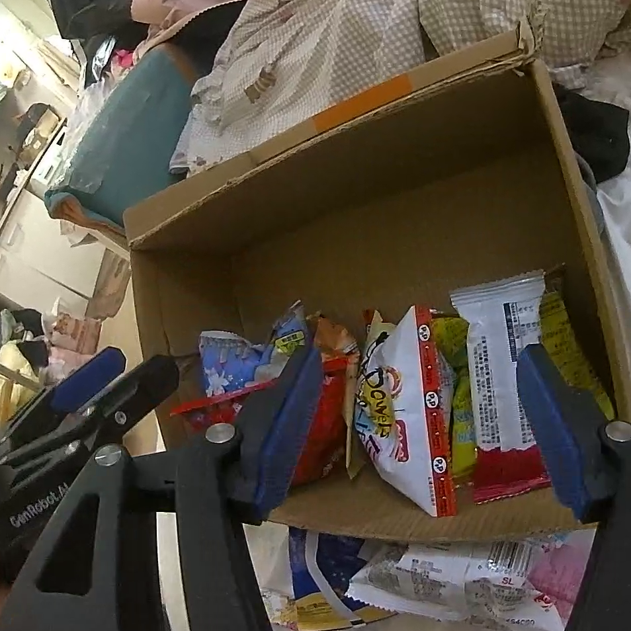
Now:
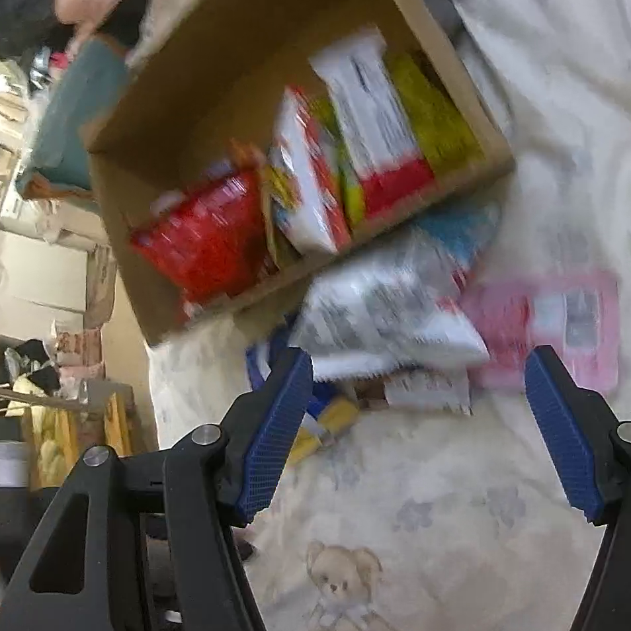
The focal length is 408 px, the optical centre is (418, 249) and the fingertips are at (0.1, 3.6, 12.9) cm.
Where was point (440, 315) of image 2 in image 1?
[533, 605]
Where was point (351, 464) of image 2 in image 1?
out of view
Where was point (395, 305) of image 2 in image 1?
[494, 593]
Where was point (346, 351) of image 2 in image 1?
[424, 601]
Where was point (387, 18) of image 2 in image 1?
[531, 206]
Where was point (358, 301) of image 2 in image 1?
[457, 582]
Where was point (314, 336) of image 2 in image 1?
[394, 583]
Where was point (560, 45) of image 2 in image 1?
out of view
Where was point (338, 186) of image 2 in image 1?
[449, 438]
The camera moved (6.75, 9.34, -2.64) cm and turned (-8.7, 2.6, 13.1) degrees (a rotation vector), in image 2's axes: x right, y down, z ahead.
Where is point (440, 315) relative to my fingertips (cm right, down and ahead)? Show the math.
Same point in image 1: (533, 605)
Lens distortion: too large to triangulate
Estimated depth ≈ 17.3 cm
Right of the camera = (x - centre x) · depth / focal length = (440 - 418) · 17.3 / 408 = 0.9 cm
Down from the camera = (y - centre y) · depth / focal length = (315 - 249) · 17.3 / 408 = 2.8 cm
Offset = (right, down, depth) - fingertips = (0.9, 2.8, 17.3) - (0.1, 3.6, 12.9) = (0.8, -0.8, 4.4) cm
Would closing now pinch that exact spot? no
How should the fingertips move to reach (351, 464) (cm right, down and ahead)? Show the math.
Same point in image 1: out of view, so can't triangulate
Estimated depth ≈ 23.8 cm
Right of the camera ≈ -4.4 cm
Down from the camera ≈ 14.1 cm
Offset = (right, down, depth) - fingertips = (-4.4, 14.1, 23.8) - (0.1, 3.6, 12.9) = (-4.5, 10.5, 10.9) cm
Would closing now pinch that exact spot? no
